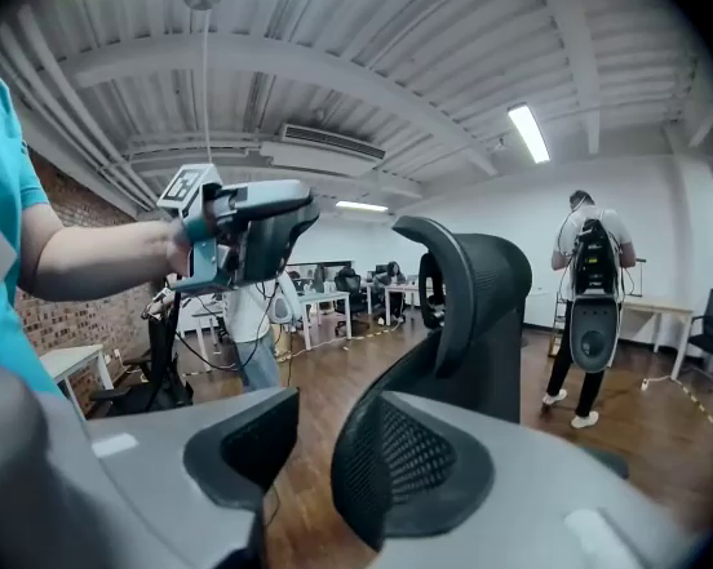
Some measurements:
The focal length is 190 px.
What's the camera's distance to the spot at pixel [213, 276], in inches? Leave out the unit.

5.8

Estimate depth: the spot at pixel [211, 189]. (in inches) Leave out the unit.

6.0

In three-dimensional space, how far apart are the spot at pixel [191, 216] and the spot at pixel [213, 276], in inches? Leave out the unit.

2.5

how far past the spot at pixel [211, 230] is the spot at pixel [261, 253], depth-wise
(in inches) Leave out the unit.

1.2

